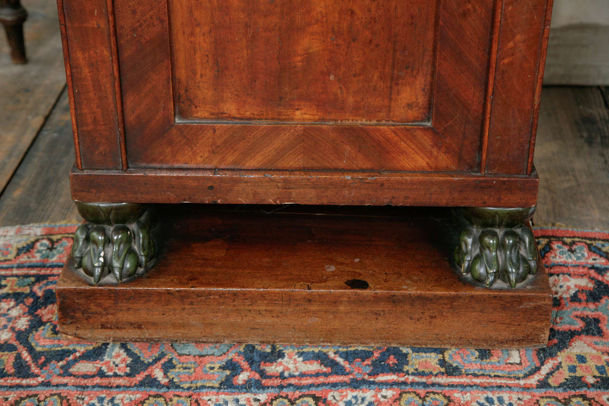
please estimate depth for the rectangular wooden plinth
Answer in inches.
Around 42.3 inches
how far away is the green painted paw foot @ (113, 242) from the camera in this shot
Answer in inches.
Around 42.3 inches
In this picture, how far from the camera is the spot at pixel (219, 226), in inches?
Around 46.2 inches
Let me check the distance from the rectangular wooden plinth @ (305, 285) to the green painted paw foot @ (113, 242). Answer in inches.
Around 7.8 inches
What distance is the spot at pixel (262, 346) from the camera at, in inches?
Around 43.1 inches
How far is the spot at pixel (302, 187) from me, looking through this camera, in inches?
Around 41.2 inches
